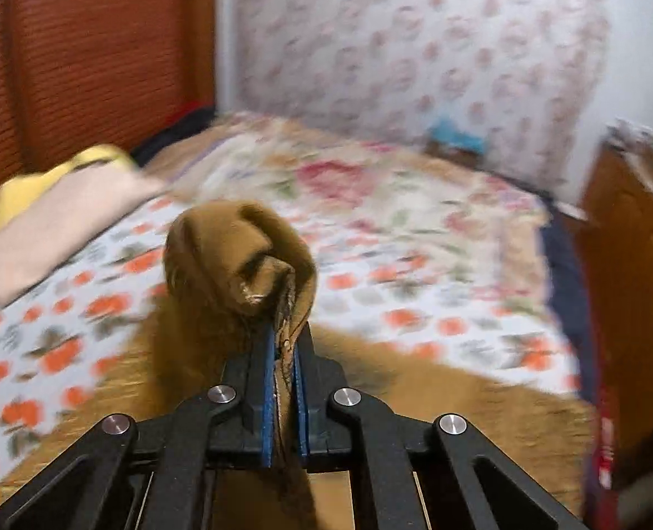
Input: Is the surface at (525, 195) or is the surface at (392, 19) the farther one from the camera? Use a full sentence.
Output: Given the surface at (525, 195) and the surface at (392, 19), the farther one from the lens is the surface at (392, 19).
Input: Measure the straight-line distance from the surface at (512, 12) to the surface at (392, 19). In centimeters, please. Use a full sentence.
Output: As the crow flies, the surface at (512, 12) to the surface at (392, 19) is 70.3 centimeters.
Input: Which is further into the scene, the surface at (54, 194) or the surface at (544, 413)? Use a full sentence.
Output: Between the surface at (54, 194) and the surface at (544, 413), the greater distance from the camera belongs to the surface at (54, 194).
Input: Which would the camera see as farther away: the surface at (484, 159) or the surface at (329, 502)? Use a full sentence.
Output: Of the surface at (484, 159) and the surface at (329, 502), the more distant from the viewpoint is the surface at (484, 159).
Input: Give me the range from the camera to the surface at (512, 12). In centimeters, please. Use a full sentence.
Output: From the lens, the surface at (512, 12) is about 125.2 centimeters away.
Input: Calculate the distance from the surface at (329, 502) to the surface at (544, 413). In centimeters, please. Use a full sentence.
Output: As the crow flies, the surface at (329, 502) to the surface at (544, 413) is 18.2 centimeters.
